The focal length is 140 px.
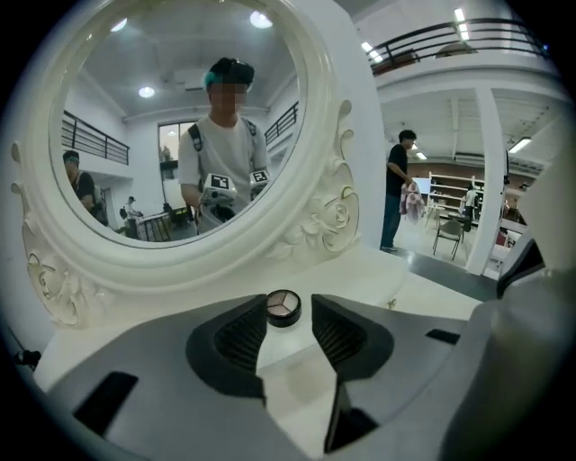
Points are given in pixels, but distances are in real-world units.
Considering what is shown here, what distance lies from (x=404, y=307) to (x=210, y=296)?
37.3cm

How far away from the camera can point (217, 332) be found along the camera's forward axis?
0.156 feet

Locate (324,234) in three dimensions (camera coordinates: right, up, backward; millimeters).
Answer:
(64, -14, -239)

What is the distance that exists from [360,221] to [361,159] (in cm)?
17.7

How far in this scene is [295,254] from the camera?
0.736ft

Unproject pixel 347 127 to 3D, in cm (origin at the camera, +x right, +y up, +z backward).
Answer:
(11.3, 19.0, -21.2)

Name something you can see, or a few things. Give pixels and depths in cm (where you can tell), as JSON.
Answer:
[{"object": "ornate oval mirror", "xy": [171, 125]}, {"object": "small round eyeshadow compact", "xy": [281, 308], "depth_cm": 15.0}]

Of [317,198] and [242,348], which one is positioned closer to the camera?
[242,348]

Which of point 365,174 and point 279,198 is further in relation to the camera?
point 365,174

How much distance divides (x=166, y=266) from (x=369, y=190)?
0.503m

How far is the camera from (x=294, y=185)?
0.183 metres

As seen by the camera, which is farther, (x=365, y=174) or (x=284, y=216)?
(x=365, y=174)

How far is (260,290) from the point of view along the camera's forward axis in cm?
20.1

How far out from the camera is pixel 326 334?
3.06 inches

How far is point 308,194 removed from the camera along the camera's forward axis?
196 millimetres

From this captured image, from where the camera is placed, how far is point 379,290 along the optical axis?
0.176 metres

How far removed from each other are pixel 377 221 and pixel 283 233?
43.2 centimetres

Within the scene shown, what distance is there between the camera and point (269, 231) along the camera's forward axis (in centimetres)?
18.0
